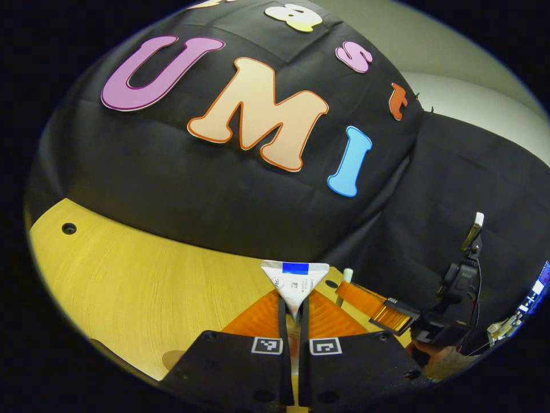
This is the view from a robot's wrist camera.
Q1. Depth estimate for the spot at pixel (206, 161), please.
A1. 16.6 in

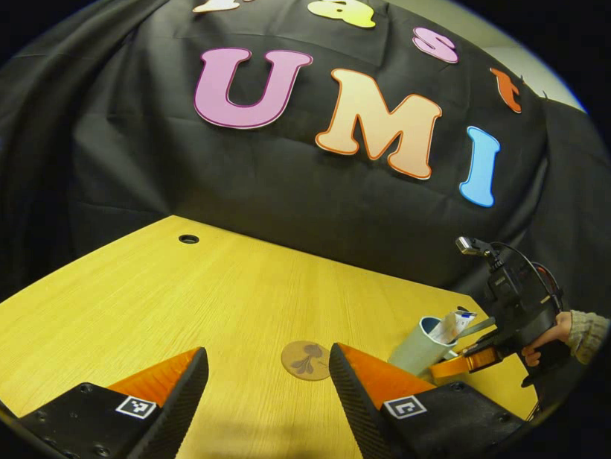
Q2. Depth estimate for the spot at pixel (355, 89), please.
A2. 20.9 in

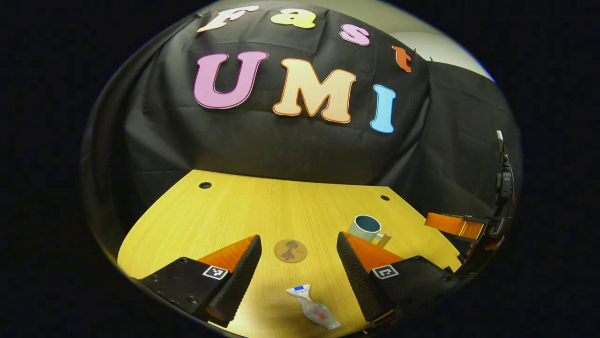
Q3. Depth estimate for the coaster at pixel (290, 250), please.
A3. 12.2 in

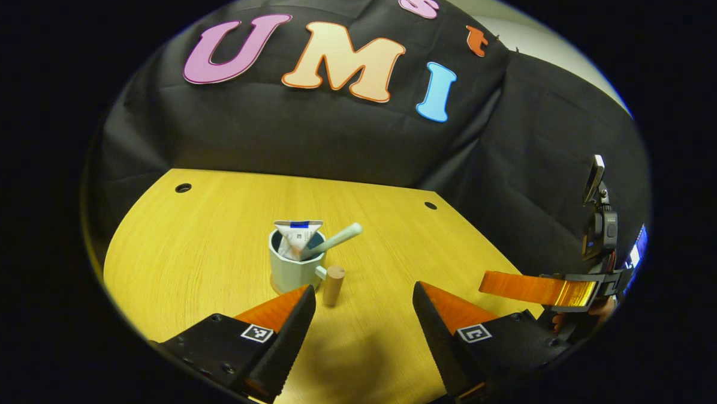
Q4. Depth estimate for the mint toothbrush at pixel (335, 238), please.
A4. 8.5 in

